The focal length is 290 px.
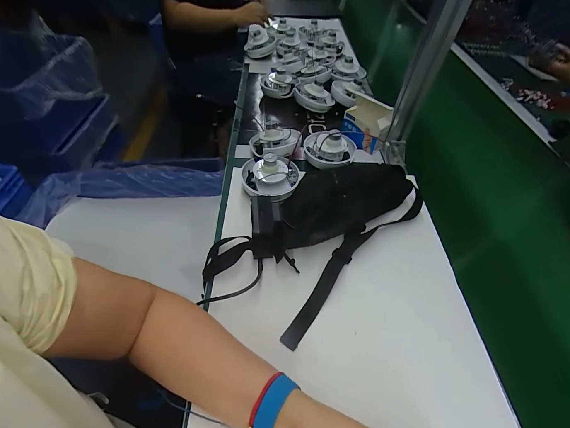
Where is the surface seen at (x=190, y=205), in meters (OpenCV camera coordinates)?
(-0.271, -0.023, 0.826)

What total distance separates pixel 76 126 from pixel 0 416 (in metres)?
1.371

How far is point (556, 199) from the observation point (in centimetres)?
66.7

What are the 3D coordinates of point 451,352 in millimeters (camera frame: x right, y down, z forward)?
(218, 182, 379)

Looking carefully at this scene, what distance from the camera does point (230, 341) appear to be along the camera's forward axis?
31.9cm

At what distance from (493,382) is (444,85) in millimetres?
459

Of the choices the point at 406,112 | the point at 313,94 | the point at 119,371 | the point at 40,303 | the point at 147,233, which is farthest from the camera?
the point at 147,233

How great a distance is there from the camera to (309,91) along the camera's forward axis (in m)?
0.679

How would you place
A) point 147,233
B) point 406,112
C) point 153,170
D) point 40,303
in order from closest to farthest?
point 40,303, point 406,112, point 153,170, point 147,233

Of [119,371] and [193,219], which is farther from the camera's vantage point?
[193,219]

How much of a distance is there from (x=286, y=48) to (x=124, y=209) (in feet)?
2.142

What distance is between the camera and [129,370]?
42.1cm

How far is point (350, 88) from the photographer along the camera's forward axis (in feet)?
2.305

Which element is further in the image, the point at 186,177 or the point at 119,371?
the point at 186,177

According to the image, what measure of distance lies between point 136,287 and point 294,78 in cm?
59.3

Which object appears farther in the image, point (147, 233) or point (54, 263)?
point (147, 233)

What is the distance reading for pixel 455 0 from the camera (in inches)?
15.89

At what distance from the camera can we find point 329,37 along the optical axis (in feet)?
2.698

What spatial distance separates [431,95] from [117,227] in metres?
0.866

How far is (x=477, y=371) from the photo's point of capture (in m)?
0.364

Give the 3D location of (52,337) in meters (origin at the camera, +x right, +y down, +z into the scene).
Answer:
(-0.178, 0.094, 0.221)

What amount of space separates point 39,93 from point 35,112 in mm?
68

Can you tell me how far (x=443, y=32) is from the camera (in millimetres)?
424
